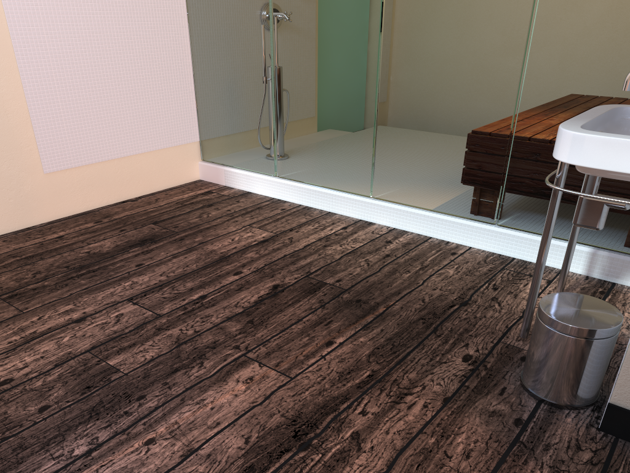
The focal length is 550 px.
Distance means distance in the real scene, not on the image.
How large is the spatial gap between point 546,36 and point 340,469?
5.98 ft

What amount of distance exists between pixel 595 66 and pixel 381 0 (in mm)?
1000

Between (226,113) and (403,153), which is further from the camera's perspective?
(226,113)

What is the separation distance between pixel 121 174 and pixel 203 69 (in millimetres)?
823

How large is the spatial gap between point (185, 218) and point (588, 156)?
2153mm

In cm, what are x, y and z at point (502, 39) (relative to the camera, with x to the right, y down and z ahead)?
(78, -91, 226)

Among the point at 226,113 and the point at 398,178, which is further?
the point at 226,113

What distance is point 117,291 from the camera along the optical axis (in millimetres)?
2217

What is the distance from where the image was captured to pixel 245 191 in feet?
11.4

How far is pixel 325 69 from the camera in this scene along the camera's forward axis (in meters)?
2.84

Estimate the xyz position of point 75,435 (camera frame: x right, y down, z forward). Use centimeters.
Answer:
(-65, 48, 148)

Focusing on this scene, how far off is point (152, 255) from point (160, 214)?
1.93 ft

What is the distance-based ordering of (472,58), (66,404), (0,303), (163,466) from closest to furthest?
(163,466), (66,404), (0,303), (472,58)

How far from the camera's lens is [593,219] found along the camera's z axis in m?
1.74

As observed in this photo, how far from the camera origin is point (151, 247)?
263cm

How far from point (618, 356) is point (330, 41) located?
6.40ft

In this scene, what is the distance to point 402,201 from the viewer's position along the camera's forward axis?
2.83 m

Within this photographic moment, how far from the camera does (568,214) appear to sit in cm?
234

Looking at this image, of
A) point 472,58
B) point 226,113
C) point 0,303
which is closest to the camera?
point 0,303

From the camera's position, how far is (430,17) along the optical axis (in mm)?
2415

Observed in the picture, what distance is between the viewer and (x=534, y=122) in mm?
2293

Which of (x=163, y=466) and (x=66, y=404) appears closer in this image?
(x=163, y=466)

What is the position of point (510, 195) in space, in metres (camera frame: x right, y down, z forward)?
(0.89, -0.28, 2.47)
